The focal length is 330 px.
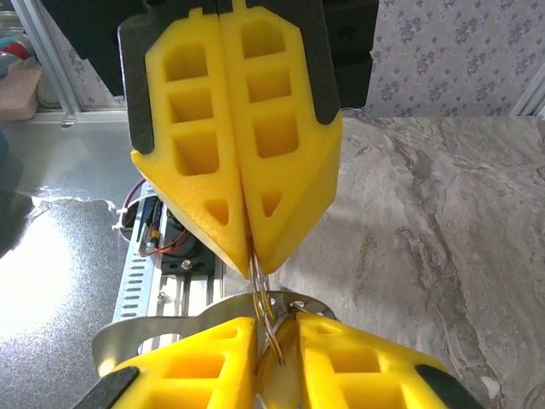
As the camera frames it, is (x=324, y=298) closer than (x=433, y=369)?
No

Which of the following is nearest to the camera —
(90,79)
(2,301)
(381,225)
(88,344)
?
(88,344)

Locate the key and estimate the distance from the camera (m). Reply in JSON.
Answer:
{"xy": [267, 324], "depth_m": 0.088}

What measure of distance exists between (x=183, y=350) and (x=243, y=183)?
0.039 meters

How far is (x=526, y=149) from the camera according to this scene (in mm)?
663

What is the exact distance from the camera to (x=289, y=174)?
0.247 ft

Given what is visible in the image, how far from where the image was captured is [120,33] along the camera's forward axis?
85 millimetres

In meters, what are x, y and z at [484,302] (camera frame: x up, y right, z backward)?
(-0.127, 0.276, -0.431)

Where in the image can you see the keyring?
(259,279)

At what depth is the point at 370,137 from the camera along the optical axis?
2.176ft

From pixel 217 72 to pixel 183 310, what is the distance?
37.6 cm

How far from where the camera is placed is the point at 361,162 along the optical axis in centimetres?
61.0

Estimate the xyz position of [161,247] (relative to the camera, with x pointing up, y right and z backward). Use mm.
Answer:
(-59, -154, -456)

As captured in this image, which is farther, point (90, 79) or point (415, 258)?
point (90, 79)

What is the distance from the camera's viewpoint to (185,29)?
83 mm

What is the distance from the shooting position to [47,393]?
0.339m

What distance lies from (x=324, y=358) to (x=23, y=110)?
0.781 metres

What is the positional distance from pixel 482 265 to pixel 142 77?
523 mm

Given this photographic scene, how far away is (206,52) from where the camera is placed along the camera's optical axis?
0.081m
